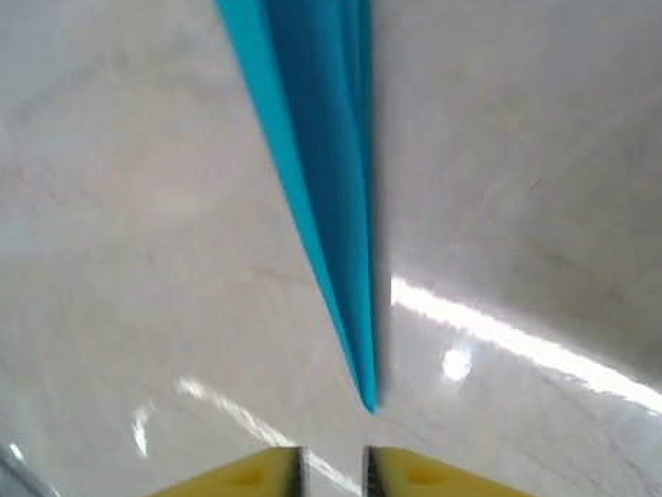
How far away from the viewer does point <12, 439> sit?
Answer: 0.27 meters.
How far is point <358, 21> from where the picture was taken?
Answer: 0.12 meters.
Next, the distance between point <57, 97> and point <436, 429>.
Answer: 0.16 meters.
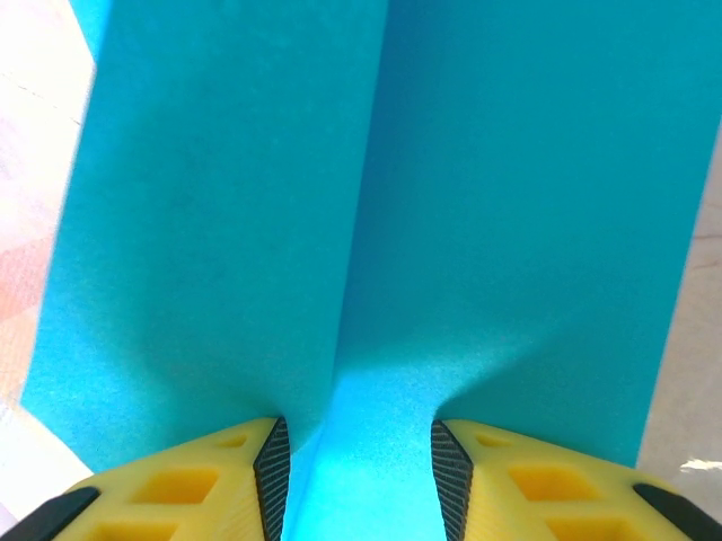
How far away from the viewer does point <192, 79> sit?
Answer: 0.08 meters.
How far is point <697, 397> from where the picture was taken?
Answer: 0.06 meters.
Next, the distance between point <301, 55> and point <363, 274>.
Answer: 0.04 meters.
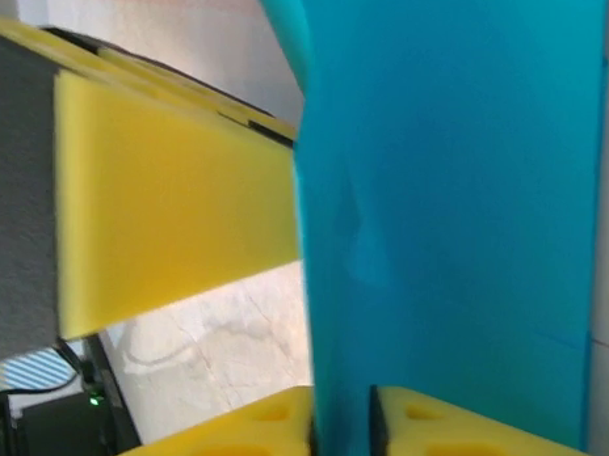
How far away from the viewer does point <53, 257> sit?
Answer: 0.07 meters.
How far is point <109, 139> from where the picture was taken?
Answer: 0.07 meters.
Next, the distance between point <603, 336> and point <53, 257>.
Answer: 0.08 meters.
